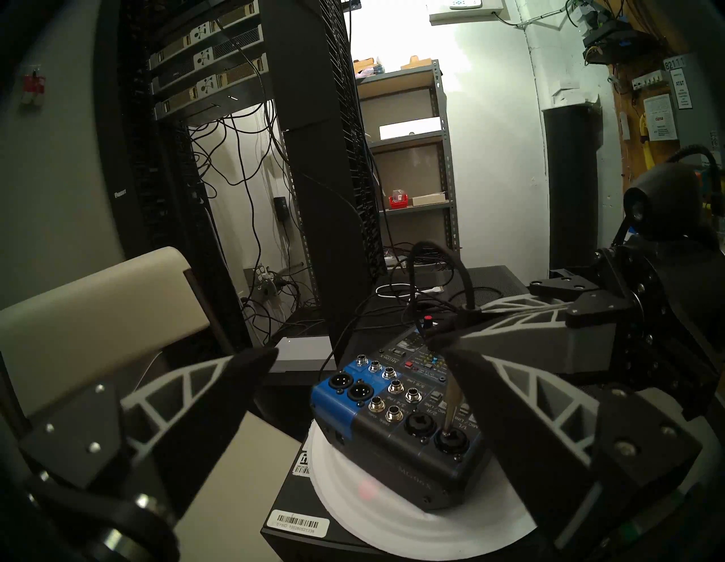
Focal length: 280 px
How far off is the white plate at pixel column 354, row 493 from whoever took this picture?
A: 19.6 centimetres B: 71.1 centimetres C: 10.3 centimetres D: 37.3 centimetres
A
What's the distance from my viewpoint to the spot at column 615, row 129?
A: 59.9 centimetres B: 104.7 centimetres
B
How far away does the spot at column 179, row 264 sit from the point where this was shot?
A: 231.9 centimetres B: 60.7 centimetres C: 118.6 centimetres
B
How far away from the viewer does the spot at column 482, row 152 sit?
A: 98.0 centimetres B: 448.1 centimetres C: 270.0 centimetres D: 162.7 centimetres
D
What's the depth of the spot at column 179, row 292 in this frame?
A: 59.1 centimetres B: 117.5 centimetres C: 15.0 centimetres D: 29.8 centimetres
A
